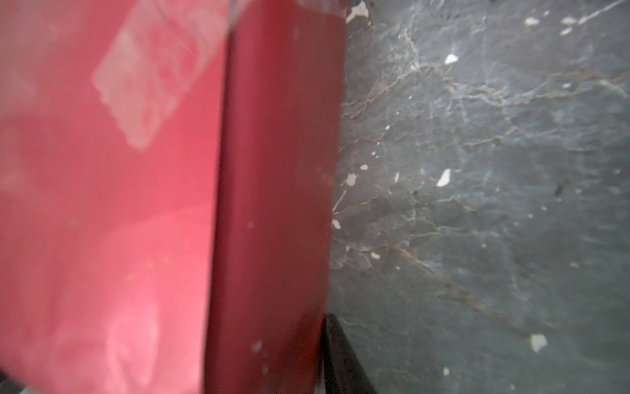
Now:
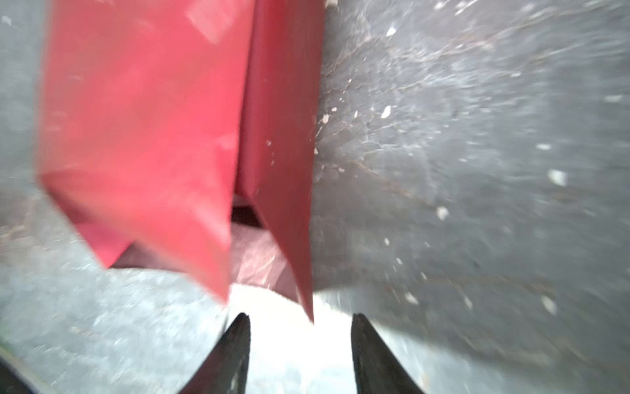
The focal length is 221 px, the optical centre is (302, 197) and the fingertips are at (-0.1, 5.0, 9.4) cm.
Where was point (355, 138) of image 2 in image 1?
[396, 211]
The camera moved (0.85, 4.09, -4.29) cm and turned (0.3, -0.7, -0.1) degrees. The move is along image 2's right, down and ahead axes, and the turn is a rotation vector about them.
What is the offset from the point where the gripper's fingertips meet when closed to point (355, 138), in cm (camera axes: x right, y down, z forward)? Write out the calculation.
Same point in image 1: (396, 211)
Lens distortion: small
With the camera's turn undone = (396, 211) rotated by (-0.3, 0.7, 0.1) degrees = (399, 212)
Shift in y = 212 − 138 = 74 px
Pixels from centre = 212 − 197 = 15 px
Depth = (focal length × move down − pixels from centre × move ahead) / shift = (221 × 4.09 − 15 × (-4.29)) / 74 = (903.89 − (-64.35)) / 74 = 968.24 / 74 = 13.1 cm
Right of the camera ≈ 3.2 cm
Down from the camera ≈ -3.3 cm
Offset = (right, down, depth) − fingertips = (3.2, -3.3, 13.1) − (-0.1, 5.0, 9.4) = (3.3, -8.3, 3.7) cm
If I closed now, would that point be between the fingertips? no
